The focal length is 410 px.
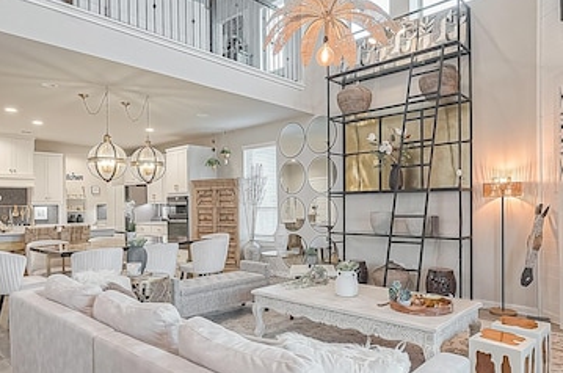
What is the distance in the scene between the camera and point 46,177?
8.49m

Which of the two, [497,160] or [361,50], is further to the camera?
[361,50]

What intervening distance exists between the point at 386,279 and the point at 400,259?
512 millimetres

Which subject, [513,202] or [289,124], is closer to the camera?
[513,202]

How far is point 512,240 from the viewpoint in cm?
461

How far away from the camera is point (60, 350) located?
2.04 m

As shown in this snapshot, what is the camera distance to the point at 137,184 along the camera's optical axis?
30.4ft

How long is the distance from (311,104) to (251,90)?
1260 mm

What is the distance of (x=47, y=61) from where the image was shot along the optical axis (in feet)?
13.5

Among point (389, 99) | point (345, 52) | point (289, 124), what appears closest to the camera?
point (345, 52)

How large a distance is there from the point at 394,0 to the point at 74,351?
5713mm

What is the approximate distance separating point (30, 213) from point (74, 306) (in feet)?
22.7

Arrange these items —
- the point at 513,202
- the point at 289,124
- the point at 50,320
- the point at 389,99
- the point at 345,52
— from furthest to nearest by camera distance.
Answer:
the point at 289,124, the point at 389,99, the point at 513,202, the point at 345,52, the point at 50,320

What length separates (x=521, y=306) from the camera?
14.6 feet

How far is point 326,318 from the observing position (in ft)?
10.1

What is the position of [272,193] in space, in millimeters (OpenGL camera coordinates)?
(-165, -145, -7399)

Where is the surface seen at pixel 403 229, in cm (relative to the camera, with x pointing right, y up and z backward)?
(162, -58, -535)

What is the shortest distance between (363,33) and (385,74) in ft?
3.06

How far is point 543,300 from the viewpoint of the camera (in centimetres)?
428

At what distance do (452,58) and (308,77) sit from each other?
7.21 feet

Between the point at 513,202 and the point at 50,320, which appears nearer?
the point at 50,320

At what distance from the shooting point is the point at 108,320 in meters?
1.95

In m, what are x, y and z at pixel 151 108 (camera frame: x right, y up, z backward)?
(-1.92, 1.13, -6.15)
